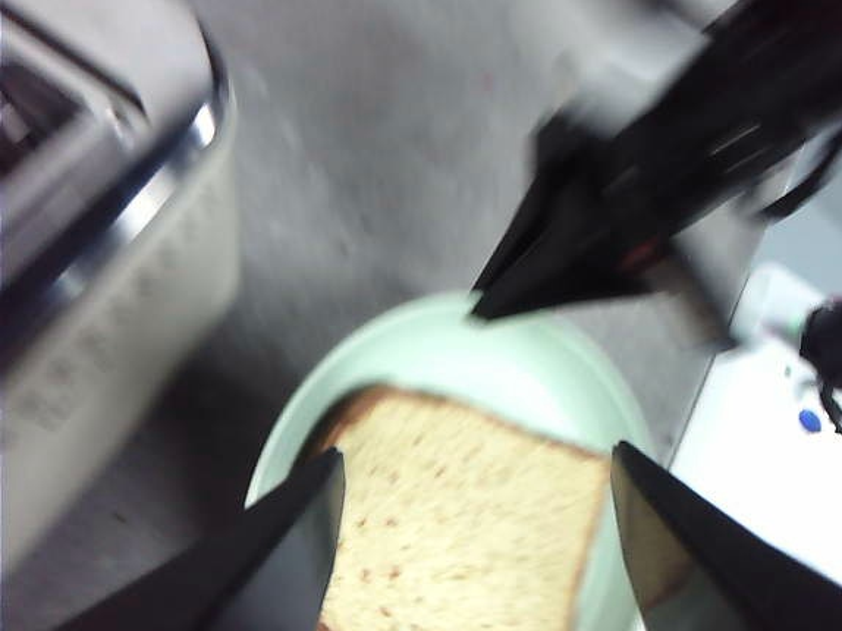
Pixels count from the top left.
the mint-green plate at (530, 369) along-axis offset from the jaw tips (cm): 17.5
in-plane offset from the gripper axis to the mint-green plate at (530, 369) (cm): right by 2.2, then down by 6.7
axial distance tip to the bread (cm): 12.5
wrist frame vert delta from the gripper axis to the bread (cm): down by 10.9
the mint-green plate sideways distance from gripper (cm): right by 2.2
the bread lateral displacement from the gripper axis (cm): left by 0.5
